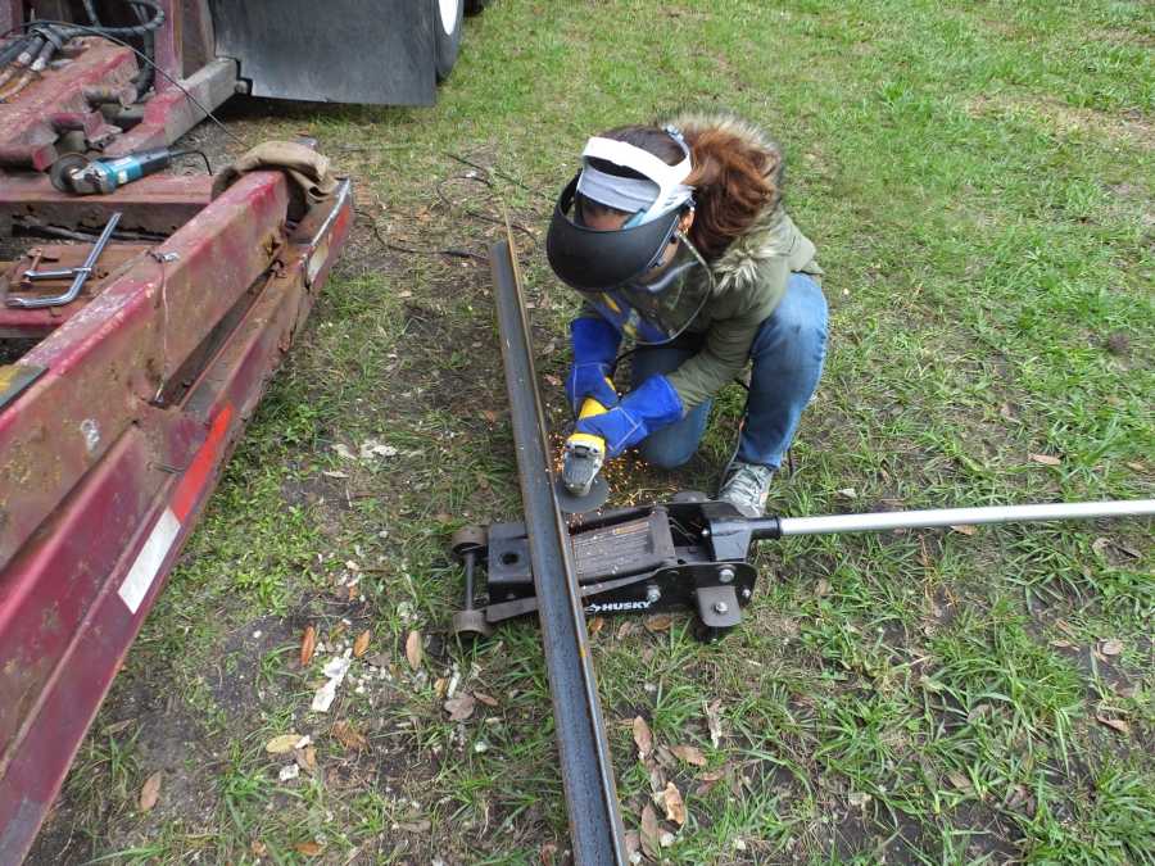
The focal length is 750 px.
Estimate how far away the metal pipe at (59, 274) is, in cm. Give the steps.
Edges: (5, 300), (117, 227)
Physical size ≈ 35.9 cm
Size in the image = √((117 - 5)² + (300 - 227)²) = 134 px
Depth = focal length · physical size / size in the image = 750 · 35.9 / 134 = 200.9 cm
